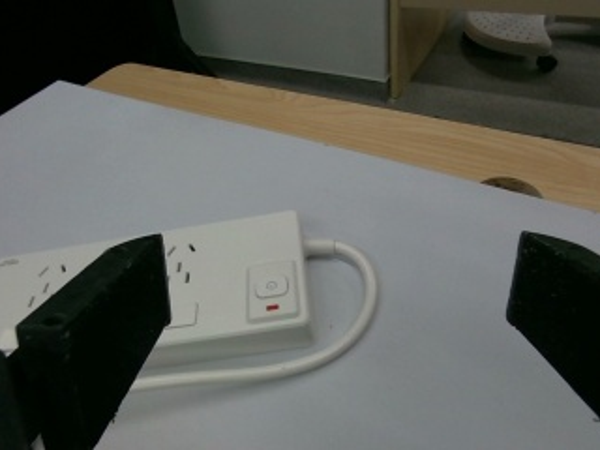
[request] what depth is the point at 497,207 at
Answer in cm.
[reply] Approximately 27.7 cm.
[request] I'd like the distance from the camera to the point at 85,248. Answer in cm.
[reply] I'd say 27.7 cm.
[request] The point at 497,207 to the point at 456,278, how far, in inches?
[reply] roughly 2.7 in
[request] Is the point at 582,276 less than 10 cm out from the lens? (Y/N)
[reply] Y
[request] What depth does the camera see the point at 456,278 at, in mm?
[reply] Roughly 245 mm.
